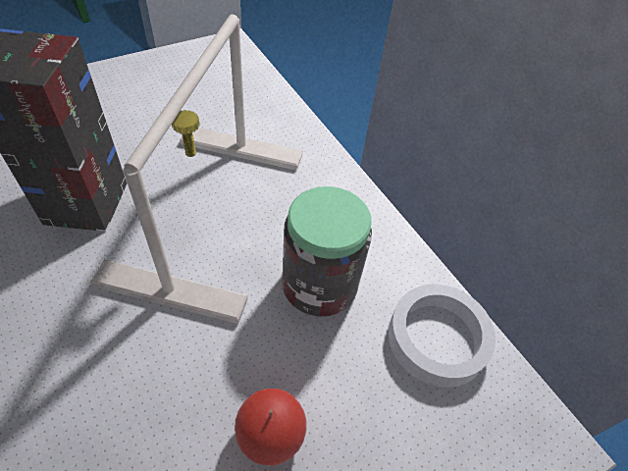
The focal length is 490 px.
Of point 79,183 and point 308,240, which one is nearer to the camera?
point 308,240

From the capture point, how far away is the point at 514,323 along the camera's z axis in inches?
39.88

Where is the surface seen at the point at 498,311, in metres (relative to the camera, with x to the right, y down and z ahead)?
(0.396, 0.163, 1.044)

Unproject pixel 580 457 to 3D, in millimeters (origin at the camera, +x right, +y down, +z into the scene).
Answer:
(240, 200, 440)

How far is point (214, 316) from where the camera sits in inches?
19.45

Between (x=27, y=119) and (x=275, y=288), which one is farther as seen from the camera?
(x=275, y=288)

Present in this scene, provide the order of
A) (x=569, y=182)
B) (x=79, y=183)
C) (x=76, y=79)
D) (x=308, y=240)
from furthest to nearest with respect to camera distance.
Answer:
(x=569, y=182)
(x=79, y=183)
(x=76, y=79)
(x=308, y=240)

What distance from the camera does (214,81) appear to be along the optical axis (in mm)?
738

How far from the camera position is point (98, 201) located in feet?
1.726

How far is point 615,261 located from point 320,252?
567 mm

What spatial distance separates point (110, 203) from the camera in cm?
55.7

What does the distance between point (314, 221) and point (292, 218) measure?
0.76 inches

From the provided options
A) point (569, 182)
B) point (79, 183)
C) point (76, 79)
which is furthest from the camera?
point (569, 182)

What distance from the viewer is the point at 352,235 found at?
1.395 feet

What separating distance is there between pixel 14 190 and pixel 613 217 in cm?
81.8

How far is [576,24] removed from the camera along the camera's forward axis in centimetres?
66.9

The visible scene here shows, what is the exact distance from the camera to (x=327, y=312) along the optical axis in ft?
1.627

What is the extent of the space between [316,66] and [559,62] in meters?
1.780

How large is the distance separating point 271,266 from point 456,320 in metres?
0.208

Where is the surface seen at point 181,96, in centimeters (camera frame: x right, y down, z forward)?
(-11.4, -11.9, 41.7)

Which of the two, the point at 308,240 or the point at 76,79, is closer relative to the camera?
the point at 308,240

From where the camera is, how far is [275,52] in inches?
94.84

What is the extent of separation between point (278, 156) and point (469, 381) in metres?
0.351
